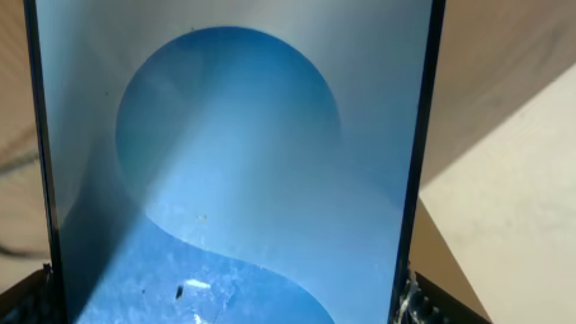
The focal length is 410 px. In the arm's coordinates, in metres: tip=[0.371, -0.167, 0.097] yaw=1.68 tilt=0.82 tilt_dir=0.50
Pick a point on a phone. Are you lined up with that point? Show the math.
Phone: at (234, 34)
Going straight down, the gripper lands at: (226, 293)
Offset right in the image ~ 0.017 m
Offset up in the image ~ 0.041 m
Image right, in the arm's axes = (cos(yaw), sin(yaw)) = (cos(1.68), sin(1.68)) = (-0.109, 0.994)
Image up, in the arm's axes = (-sin(yaw), cos(yaw)) = (-0.994, -0.109)
Move = offset right * image right + offset up * image up = 0.017 * (-0.109, 0.994) + 0.041 * (-0.994, -0.109) = (-0.043, 0.012) m
Goal = tip + move = (0.371, -0.167) + (-0.043, 0.012) = (0.328, -0.155) m
Distance to move = sqrt((-0.043)**2 + 0.012**2) = 0.045 m
Lined up (within 0.02 m)? 0.045 >= 0.02, so no
